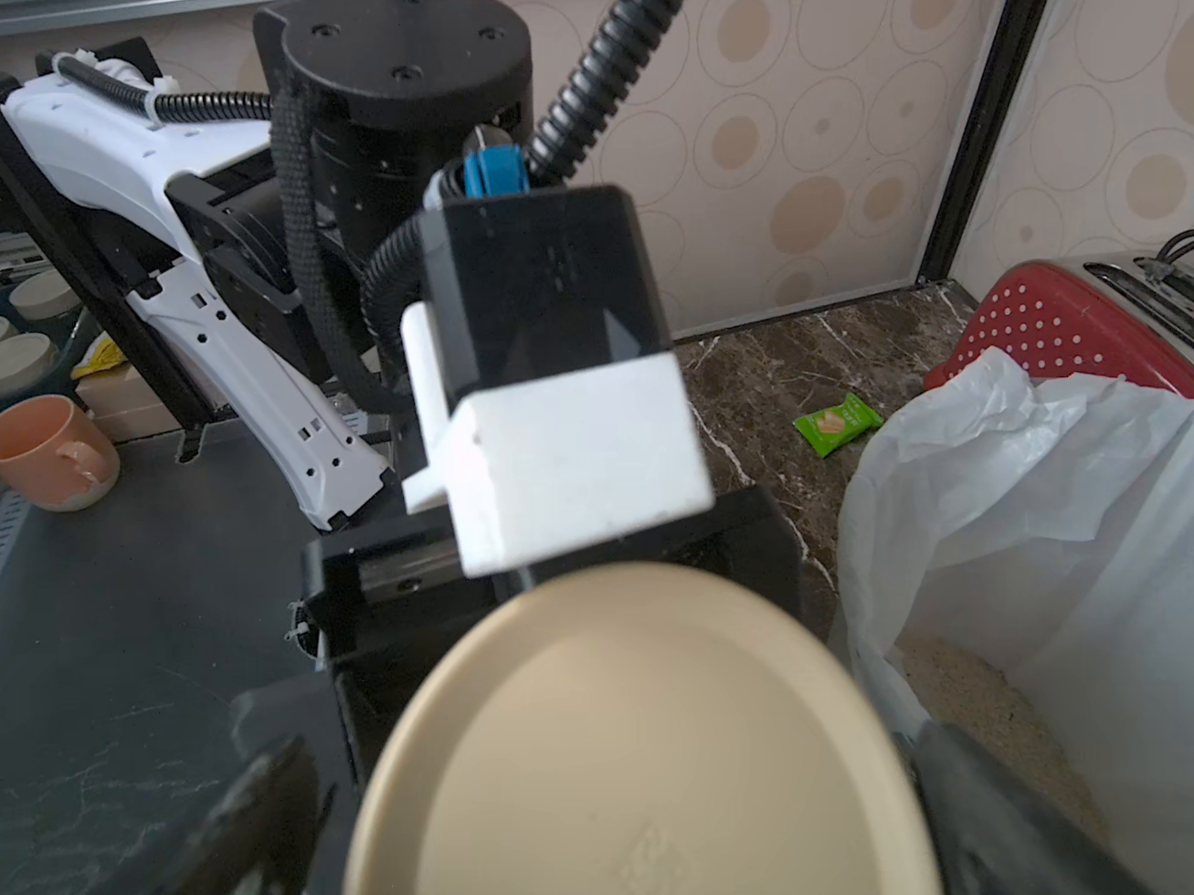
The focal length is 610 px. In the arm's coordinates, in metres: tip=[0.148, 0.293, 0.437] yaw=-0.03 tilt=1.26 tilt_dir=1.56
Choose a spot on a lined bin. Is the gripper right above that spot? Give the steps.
Lined bin: pixel (1164, 551)
Spot straight below the gripper: below the picture
Offset right in the picture ≈ 0.305 m
Offset up in the picture ≈ 0.171 m
Picture right, in the arm's axes = (cos(yaw), sin(yaw)) = (cos(-0.03), sin(-0.03)) = (1.000, -0.030)
Picture up, in the arm's axes = (-sin(yaw), cos(yaw)) = (0.030, 1.000)
Move = offset right * picture right + offset up * picture up = 0.305 * (1.000, -0.030) + 0.171 * (0.030, 1.000) = (0.310, 0.162) m
Target = tip + move = (0.148, 0.293) + (0.310, 0.162) = (0.458, 0.455) m
Distance to move = sqrt(0.310^2 + 0.162^2) = 0.350 m
Lined up (within 0.02 m)? 0.350 >= 0.02, so no
